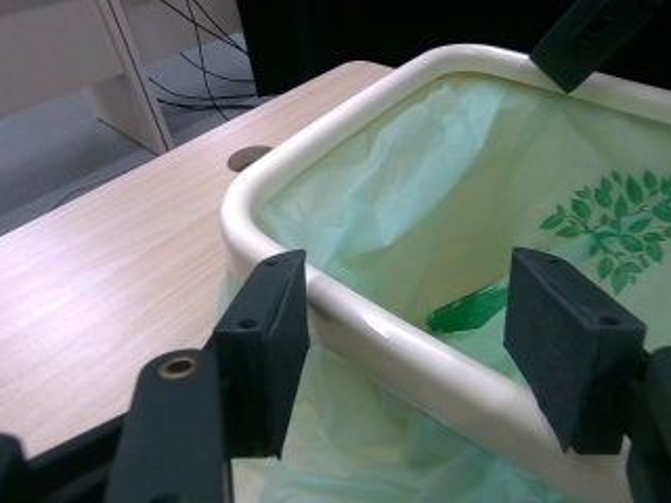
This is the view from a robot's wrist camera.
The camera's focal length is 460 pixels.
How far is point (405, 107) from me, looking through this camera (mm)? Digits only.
196

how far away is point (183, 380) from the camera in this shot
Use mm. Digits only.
66

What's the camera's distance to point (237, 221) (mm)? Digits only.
136

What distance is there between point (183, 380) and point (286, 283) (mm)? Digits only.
29

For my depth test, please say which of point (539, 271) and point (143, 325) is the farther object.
point (143, 325)

